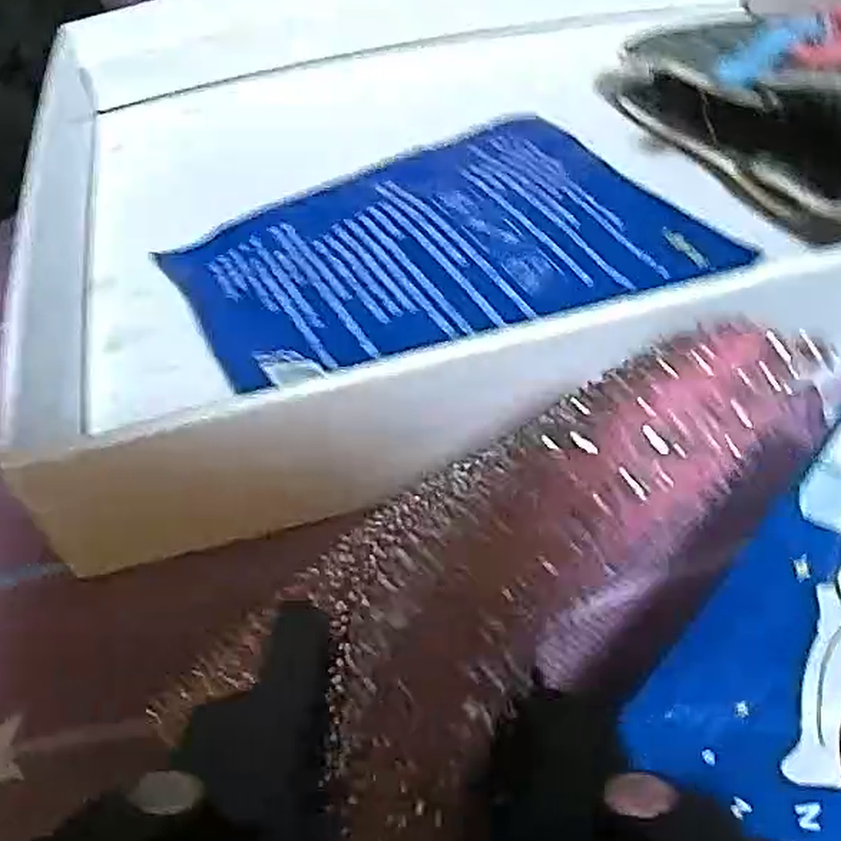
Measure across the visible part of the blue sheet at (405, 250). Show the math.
Physical size ≈ 12.6 cm
Endpoints: (187, 306), (646, 189)
Size in the image = sqrt((646 - 187)^2 + (306 - 189)^2) = 474 px
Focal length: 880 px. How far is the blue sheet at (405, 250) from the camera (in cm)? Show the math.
Depth = focal length * physical size / size in the image = 880 * 12.6 / 474 = 23.4 cm
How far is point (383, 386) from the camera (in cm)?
14.6
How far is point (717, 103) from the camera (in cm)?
22.0
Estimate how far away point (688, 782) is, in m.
0.107
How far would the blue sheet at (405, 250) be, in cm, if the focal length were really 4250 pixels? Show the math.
Depth = focal length * physical size / size in the image = 4250 * 12.6 / 474 = 113.0 cm
